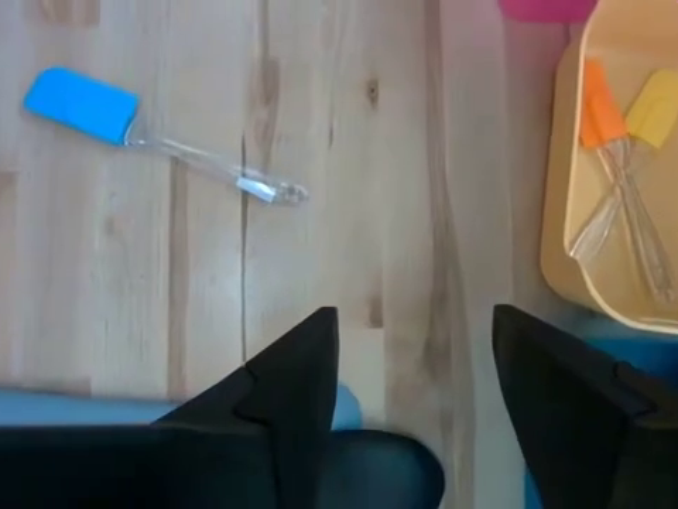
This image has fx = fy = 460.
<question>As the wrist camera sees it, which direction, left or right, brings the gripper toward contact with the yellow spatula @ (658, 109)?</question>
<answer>right</answer>
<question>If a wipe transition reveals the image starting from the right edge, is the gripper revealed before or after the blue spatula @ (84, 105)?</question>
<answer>before</answer>
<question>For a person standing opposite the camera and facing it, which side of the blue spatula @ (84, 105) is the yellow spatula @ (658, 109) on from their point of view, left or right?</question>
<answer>left</answer>
